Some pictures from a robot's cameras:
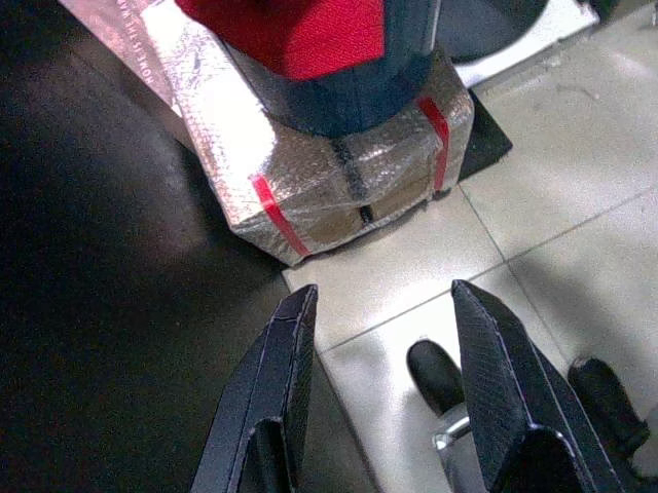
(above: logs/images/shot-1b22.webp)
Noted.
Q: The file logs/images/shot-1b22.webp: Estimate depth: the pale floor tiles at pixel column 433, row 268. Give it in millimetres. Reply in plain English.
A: The photo places the pale floor tiles at pixel column 433, row 268 at a depth of 700 mm.
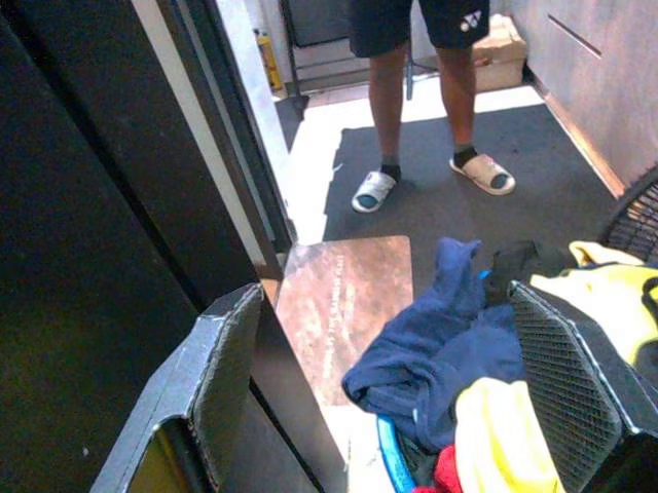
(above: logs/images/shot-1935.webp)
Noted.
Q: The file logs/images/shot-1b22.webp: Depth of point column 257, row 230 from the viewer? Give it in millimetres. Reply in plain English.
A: As far as I can tell, point column 257, row 230 is 514 mm from the camera.
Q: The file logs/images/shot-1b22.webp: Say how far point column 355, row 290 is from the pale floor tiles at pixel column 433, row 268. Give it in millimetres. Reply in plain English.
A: Between point column 355, row 290 and the pale floor tiles at pixel column 433, row 268, the distance is 135 mm.
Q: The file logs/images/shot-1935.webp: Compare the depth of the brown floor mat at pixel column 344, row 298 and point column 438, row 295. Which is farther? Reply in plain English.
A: Checking the brown floor mat at pixel column 344, row 298 against point column 438, row 295, the farther from the camera turns out to be the brown floor mat at pixel column 344, row 298.
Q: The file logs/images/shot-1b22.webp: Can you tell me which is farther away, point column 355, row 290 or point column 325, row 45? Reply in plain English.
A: Of point column 355, row 290 and point column 325, row 45, the one with the larger depth is point column 355, row 290.
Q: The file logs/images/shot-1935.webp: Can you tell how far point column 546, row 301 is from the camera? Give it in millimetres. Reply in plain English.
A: The photo places point column 546, row 301 at a depth of 96 mm.
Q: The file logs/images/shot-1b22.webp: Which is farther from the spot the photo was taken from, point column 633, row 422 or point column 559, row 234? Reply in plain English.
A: Given point column 633, row 422 and point column 559, row 234, the farther one from the lens is point column 559, row 234.
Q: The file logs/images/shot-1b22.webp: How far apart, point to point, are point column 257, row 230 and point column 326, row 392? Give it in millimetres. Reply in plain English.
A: As the crow flies, point column 257, row 230 to point column 326, row 392 is 279 mm.
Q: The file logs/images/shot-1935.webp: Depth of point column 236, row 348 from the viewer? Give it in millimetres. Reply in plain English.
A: Point column 236, row 348 is at a depth of 91 mm.
